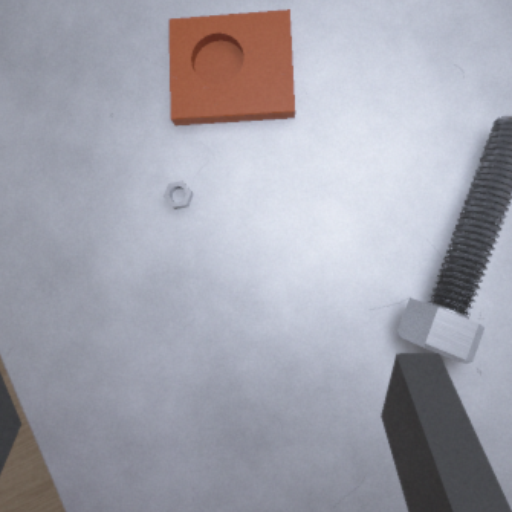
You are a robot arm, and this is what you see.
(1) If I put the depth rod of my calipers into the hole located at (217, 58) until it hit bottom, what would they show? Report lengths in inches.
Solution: Around 0.3 inches
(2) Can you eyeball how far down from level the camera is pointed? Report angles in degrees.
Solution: Around 85 degrees
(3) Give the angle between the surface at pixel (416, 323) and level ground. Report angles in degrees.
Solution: Around 60 degrees
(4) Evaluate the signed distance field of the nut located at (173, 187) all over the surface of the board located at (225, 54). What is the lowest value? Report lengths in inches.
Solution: Around 1.3 inches
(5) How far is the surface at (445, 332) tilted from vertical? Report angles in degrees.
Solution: Around 90 degrees
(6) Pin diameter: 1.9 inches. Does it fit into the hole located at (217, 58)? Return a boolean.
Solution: False
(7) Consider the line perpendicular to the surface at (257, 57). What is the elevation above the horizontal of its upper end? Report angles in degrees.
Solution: Around 90 degrees
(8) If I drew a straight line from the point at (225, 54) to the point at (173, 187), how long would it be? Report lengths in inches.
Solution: Around 3.1 inches
